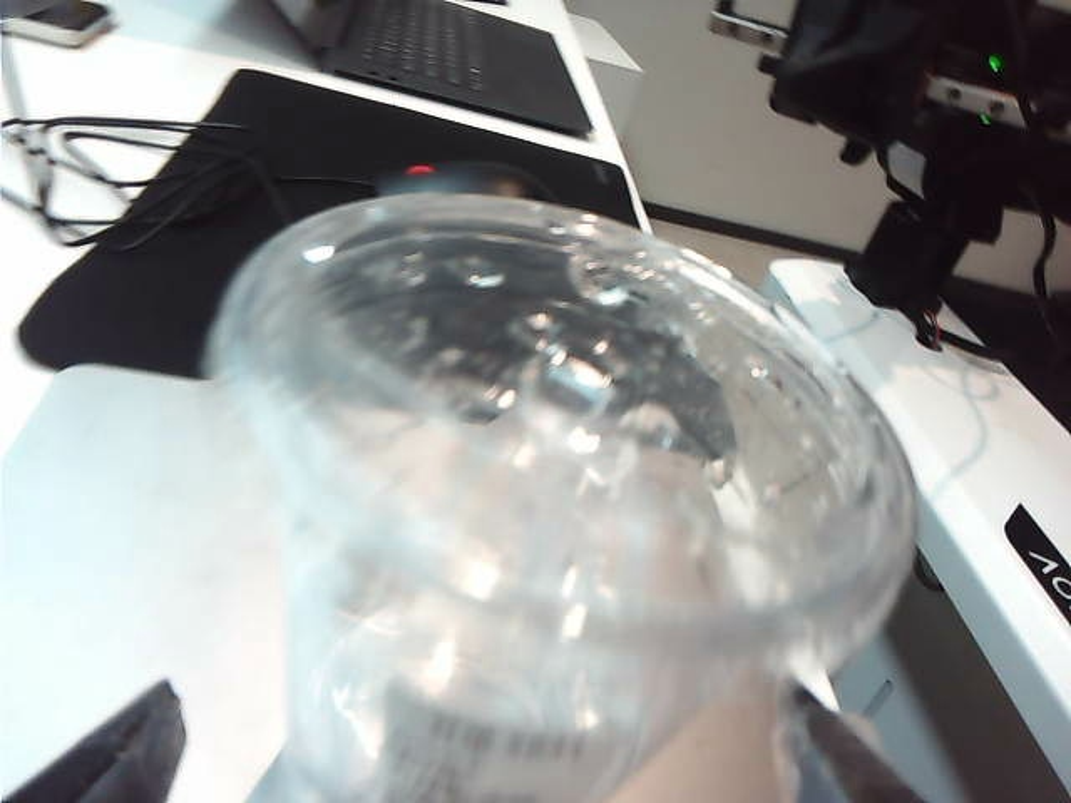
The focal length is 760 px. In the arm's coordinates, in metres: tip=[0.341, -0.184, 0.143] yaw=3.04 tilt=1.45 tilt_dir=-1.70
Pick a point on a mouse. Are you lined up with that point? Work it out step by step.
Mouse: pixel (437, 176)
Going straight down, the gripper lands at: (456, 774)
Offset right in the picture ≈ -0.044 m
Offset up in the picture ≈ 0.367 m
Picture right, in the arm's axes = (cos(yaw), sin(yaw)) = (cos(3.04), sin(3.04)) = (-0.995, 0.101)
Picture up, in the arm's axes = (-sin(yaw), cos(yaw)) = (-0.101, -0.995)
Move = offset right × picture right + offset up × picture up = -0.044 × (-0.995, 0.101) + 0.367 × (-0.101, -0.995) = (0.007, -0.370) m
Target = tip + move = (0.341, -0.184) + (0.007, -0.370) = (0.348, -0.554) m
Length of the move = √(0.007² + (-0.370)²) = 0.370 m
Lined up (within 0.02 m)? 0.370 ≥ 0.02, so no
